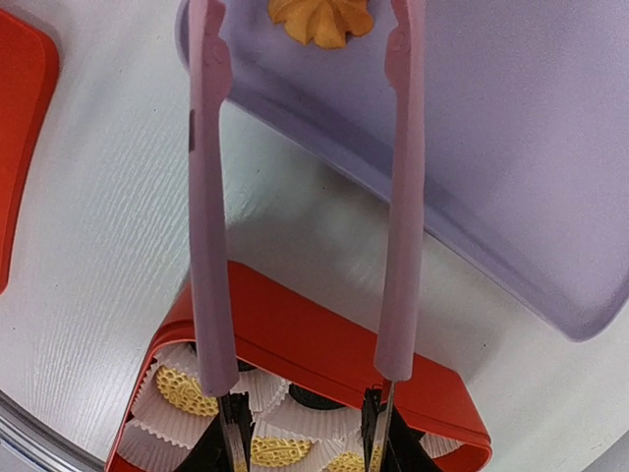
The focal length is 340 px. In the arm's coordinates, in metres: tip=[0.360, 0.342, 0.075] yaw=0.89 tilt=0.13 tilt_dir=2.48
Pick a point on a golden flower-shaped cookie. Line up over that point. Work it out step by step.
Golden flower-shaped cookie: at (321, 20)
Going straight down, the gripper lands at: (305, 341)
Offset right in the image ≈ 0.007 m
Offset up in the image ≈ 0.122 m
Image right, in the arm's axes = (cos(yaw), sin(yaw)) = (cos(0.89), sin(0.89)) = (0.629, 0.777)
Image up, in the arm's axes = (-sin(yaw), cos(yaw)) = (-0.777, 0.629)
Move = offset right * image right + offset up * image up = 0.007 * (0.629, 0.777) + 0.122 * (-0.777, 0.629) = (-0.090, 0.082) m
New position = tip + move = (0.360, 0.342) + (-0.090, 0.082) = (0.270, 0.424) m
Distance to move = sqrt((-0.090)^2 + 0.082^2) = 0.122 m
Lined up before the move (within 0.02 m)? 0.122 >= 0.02, so no
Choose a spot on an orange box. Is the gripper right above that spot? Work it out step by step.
Orange box: at (324, 339)
Going straight down, the gripper lands at: (305, 341)
Offset right in the image ≈ 0.008 m
Offset up in the image ≈ -0.009 m
Image right, in the arm's axes = (cos(yaw), sin(yaw)) = (cos(0.89), sin(0.89)) = (0.629, 0.777)
Image up, in the arm's axes = (-sin(yaw), cos(yaw)) = (-0.777, 0.629)
Move = offset right * image right + offset up * image up = 0.008 * (0.629, 0.777) + (-0.009) * (-0.777, 0.629) = (0.012, 0.001) m
New position = tip + move = (0.360, 0.342) + (0.012, 0.001) = (0.372, 0.343) m
Distance to move = sqrt(0.012^2 + 0.001^2) = 0.012 m
Lined up (within 0.02 m)? 0.012 < 0.02, so yes
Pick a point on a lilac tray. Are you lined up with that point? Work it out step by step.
Lilac tray: at (511, 128)
Going straight down, the gripper lands at: (305, 341)
Offset right in the image ≈ 0.098 m
Offset up in the image ≈ 0.084 m
Image right, in the arm's axes = (cos(yaw), sin(yaw)) = (cos(0.89), sin(0.89)) = (0.629, 0.777)
Image up, in the arm's axes = (-sin(yaw), cos(yaw)) = (-0.777, 0.629)
Move = offset right * image right + offset up * image up = 0.098 * (0.629, 0.777) + 0.084 * (-0.777, 0.629) = (-0.004, 0.129) m
New position = tip + move = (0.360, 0.342) + (-0.004, 0.129) = (0.356, 0.471) m
Distance to move = sqrt((-0.004)^2 + 0.129^2) = 0.129 m
Lined up (within 0.02 m)? 0.129 >= 0.02, so no
